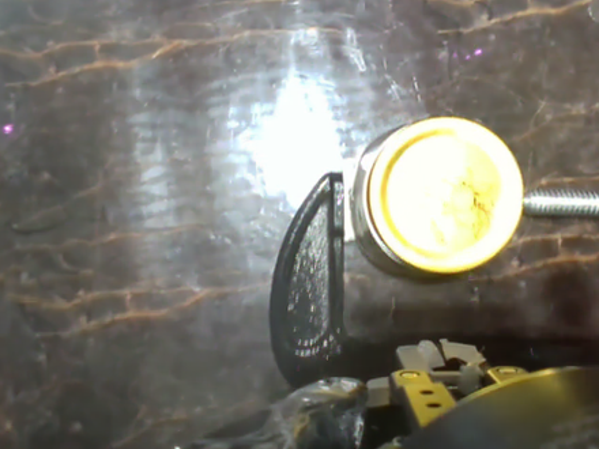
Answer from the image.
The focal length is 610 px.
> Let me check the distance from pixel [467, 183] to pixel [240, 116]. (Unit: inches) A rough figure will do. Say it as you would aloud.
Six inches
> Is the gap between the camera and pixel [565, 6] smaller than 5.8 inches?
No
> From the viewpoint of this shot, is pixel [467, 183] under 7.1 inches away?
No
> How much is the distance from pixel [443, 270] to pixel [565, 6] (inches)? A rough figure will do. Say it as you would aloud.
Eight inches
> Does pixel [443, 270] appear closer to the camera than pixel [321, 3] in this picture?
Yes
